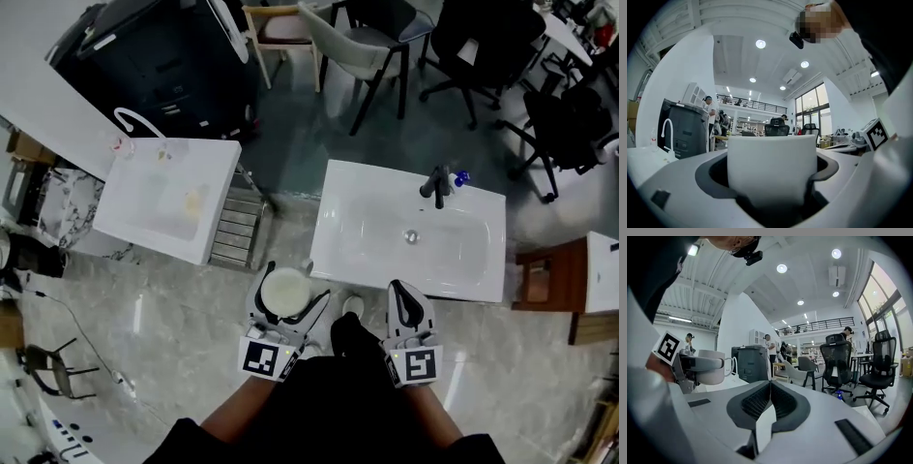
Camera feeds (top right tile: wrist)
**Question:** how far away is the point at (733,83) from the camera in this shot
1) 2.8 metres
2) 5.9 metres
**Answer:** 2)

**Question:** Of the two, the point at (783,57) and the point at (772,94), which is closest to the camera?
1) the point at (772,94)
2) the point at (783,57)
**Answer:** 2)

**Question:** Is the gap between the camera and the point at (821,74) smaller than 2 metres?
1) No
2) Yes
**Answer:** 1)

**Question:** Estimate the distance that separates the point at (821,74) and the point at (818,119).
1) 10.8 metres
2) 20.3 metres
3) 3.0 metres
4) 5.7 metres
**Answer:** 3)

